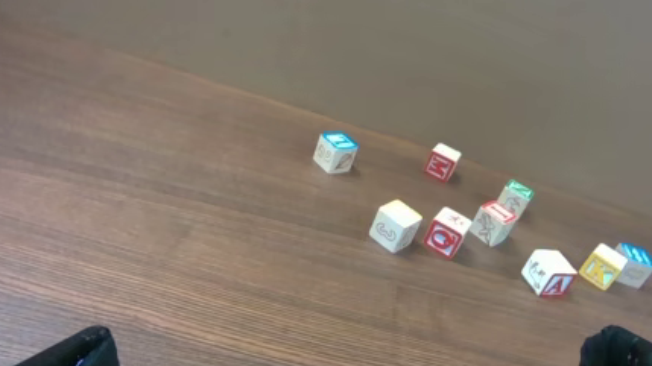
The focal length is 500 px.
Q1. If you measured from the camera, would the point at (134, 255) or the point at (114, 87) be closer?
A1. The point at (134, 255) is in front.

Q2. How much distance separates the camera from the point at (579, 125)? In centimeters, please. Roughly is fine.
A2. 60 cm.

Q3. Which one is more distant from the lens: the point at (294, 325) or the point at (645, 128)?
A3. My answer is the point at (645, 128).

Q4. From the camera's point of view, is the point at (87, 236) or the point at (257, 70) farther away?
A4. Looks like the point at (257, 70).

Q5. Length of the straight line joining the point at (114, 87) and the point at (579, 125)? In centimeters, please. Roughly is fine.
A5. About 55 cm, straight-line.

